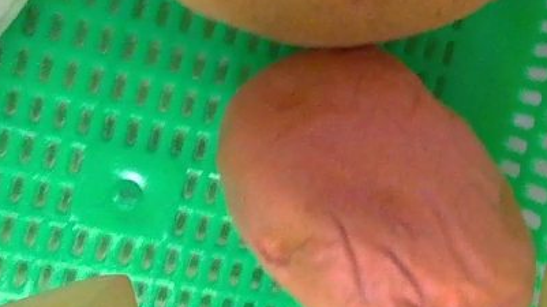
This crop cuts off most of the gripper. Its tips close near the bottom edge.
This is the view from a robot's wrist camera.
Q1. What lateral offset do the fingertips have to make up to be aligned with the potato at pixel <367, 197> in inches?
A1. 0.3 inches right

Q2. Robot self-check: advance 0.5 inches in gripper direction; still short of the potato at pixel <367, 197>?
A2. Yes

